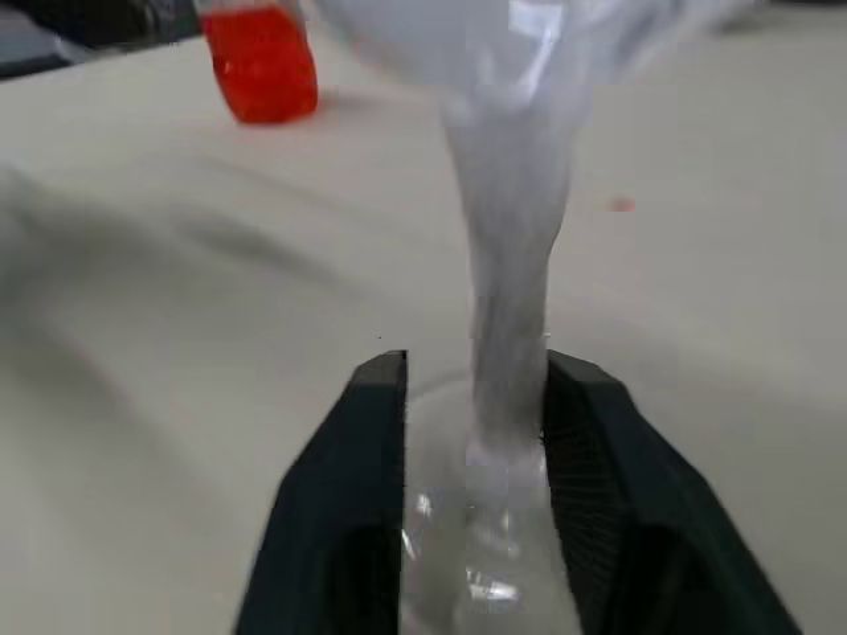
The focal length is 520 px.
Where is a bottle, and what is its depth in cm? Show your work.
Location: (262, 62)
Edges: (213, 67), (307, 43)
Size in pixels = √((307 − 213)² + (67 − 43)²) = 97 px
Real size ≈ 6.3 cm
Depth = focal length × real size ÷ size in pixels = 520 × 6.3 ÷ 97 = 33.8 cm
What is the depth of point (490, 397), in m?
0.09
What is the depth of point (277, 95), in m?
0.34
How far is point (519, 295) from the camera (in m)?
0.08
